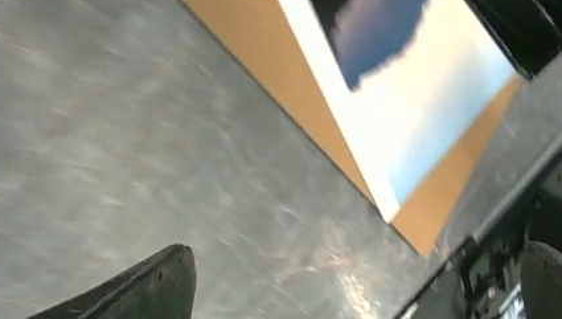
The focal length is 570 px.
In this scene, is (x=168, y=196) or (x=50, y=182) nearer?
(x=50, y=182)

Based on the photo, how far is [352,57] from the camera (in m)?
0.32

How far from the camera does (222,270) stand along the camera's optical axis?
0.29m

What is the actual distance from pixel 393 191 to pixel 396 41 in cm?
9.4

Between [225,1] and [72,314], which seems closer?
[72,314]

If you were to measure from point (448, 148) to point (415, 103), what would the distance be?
53mm

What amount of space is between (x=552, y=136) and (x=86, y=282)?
41.7cm

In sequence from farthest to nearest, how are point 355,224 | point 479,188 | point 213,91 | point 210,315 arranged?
1. point 479,188
2. point 355,224
3. point 210,315
4. point 213,91

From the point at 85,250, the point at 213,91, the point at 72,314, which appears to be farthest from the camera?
the point at 213,91

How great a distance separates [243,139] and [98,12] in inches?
3.44

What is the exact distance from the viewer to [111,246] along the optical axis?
254 millimetres

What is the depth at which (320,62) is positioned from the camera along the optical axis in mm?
306

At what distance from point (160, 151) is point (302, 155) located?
8.2cm

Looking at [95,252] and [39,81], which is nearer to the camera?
[39,81]

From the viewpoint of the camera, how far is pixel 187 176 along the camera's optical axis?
271 millimetres

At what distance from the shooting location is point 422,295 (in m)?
0.41

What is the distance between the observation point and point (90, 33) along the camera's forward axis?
9.23 inches

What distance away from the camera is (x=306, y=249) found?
325 millimetres

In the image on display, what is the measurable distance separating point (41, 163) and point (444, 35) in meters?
0.26

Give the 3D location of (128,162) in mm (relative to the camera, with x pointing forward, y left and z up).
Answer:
(252, 63, -1)

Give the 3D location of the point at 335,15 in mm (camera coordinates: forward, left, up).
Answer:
(308, -30, 77)

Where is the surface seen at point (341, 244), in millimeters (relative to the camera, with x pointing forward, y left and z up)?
(344, -38, -51)

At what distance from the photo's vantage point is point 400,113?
35.4 cm
